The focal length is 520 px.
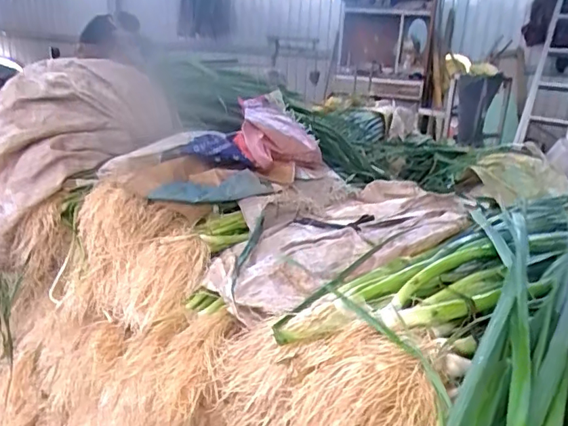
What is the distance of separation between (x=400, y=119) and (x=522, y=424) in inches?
56.56

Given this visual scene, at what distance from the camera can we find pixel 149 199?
0.78m

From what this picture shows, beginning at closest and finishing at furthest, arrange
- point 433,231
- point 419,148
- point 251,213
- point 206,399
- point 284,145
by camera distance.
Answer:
point 206,399 < point 433,231 < point 251,213 < point 284,145 < point 419,148

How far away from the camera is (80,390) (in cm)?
76.2

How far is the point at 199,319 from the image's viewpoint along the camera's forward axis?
2.101 ft

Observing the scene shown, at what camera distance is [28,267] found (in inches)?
33.72

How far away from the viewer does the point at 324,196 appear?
0.94 metres

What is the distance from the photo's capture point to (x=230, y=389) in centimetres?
53.3

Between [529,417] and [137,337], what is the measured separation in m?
0.47

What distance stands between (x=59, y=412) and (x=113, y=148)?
44.0 centimetres

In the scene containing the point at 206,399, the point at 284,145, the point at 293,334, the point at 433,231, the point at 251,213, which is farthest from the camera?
the point at 284,145

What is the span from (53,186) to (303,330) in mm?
539

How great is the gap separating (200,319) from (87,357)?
22.1 centimetres

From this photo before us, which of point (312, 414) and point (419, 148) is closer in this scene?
point (312, 414)

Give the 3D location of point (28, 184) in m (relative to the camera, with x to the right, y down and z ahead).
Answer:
(-0.418, -0.047, 0.853)

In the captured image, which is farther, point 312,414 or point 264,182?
point 264,182

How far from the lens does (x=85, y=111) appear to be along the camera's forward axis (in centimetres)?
96.3

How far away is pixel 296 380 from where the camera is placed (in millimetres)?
457

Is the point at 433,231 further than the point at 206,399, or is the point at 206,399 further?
the point at 433,231

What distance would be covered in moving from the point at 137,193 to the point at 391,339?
484mm

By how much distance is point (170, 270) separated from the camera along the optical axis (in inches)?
28.48

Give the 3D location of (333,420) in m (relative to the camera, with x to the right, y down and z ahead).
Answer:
(0.038, 0.162, 0.408)

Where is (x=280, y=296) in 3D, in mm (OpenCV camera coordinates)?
(-4, 102, 634)
